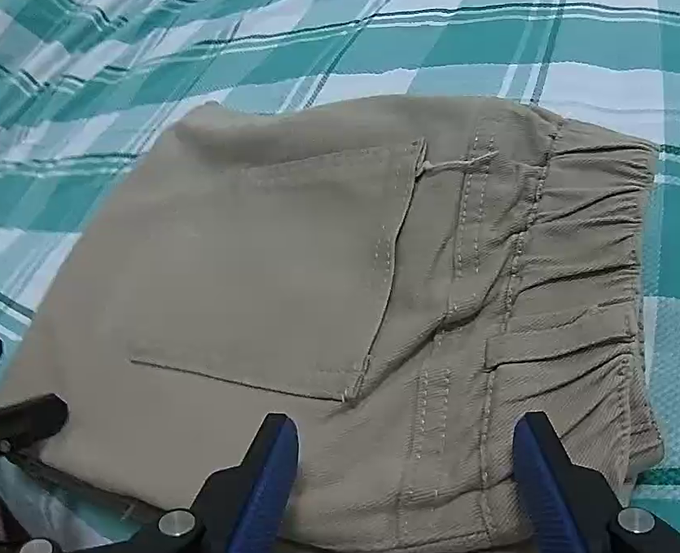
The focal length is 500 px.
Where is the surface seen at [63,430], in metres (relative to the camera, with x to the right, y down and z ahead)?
(-0.120, 0.063, 0.183)

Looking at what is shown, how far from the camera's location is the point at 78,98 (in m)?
0.594

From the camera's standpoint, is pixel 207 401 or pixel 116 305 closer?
pixel 207 401

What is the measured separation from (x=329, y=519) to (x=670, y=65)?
1.055 ft

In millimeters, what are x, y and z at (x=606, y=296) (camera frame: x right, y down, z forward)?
(82, 6, 140)

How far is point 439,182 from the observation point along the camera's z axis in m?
0.197

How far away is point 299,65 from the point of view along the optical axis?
40.6cm

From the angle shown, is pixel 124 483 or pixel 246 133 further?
pixel 246 133

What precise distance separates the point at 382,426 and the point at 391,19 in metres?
0.374

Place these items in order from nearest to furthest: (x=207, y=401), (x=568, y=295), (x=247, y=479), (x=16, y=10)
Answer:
(x=247, y=479), (x=568, y=295), (x=207, y=401), (x=16, y=10)

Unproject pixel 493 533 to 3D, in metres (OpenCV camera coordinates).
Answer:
(0.039, 0.069, 0.116)

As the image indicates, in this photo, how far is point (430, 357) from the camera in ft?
0.518

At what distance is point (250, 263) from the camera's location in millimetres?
215

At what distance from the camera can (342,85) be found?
0.360m

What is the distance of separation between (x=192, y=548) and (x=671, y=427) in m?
0.148

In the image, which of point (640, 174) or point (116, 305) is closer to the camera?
point (640, 174)

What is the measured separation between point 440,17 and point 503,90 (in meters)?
0.139

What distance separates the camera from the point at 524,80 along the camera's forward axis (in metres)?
0.286

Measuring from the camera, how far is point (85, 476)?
0.541ft

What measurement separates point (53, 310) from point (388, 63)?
0.285 metres

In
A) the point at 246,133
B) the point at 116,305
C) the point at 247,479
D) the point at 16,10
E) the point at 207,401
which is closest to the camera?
the point at 247,479

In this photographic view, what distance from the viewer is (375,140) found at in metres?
0.226

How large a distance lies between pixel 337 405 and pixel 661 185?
183mm
